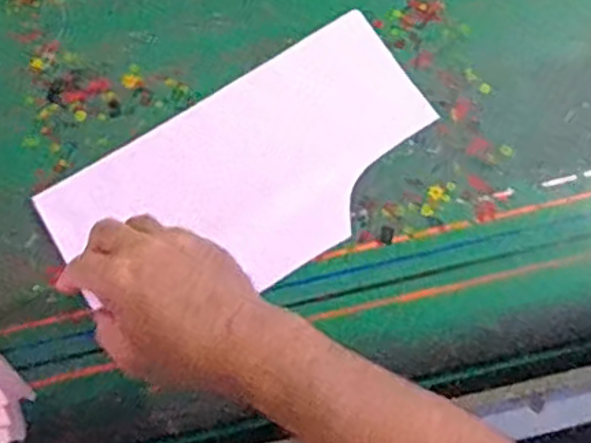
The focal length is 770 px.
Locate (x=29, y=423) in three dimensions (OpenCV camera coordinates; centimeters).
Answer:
(-20.4, 15.3, 58.7)

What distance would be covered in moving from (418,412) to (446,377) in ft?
0.72

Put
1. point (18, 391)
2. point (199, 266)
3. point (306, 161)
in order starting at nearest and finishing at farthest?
point (199, 266) < point (18, 391) < point (306, 161)

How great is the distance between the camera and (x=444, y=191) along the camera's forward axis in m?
0.65

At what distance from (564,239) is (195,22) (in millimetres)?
359

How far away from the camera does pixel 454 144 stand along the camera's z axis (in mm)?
656

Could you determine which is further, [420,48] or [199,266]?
[420,48]

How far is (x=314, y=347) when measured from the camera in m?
0.45

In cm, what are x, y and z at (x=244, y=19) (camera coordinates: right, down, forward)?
(-4.6, -17.9, 67.5)

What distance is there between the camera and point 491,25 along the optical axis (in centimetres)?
67.9

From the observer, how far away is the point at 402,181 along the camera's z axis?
644 millimetres

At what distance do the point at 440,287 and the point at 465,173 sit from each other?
9.6 centimetres

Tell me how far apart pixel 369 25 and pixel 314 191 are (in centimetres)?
15.8

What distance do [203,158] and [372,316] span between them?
188mm

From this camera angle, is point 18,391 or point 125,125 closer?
point 18,391

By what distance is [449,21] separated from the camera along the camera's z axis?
0.68 meters

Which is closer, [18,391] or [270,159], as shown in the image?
[18,391]

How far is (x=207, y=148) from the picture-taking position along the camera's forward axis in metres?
0.65

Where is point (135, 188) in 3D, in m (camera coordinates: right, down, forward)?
(-0.135, -0.028, 0.637)

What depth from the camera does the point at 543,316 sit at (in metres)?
0.65

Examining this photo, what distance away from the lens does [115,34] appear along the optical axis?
0.66 m

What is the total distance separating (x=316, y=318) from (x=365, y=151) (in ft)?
0.47

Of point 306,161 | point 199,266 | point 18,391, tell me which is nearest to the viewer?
point 199,266
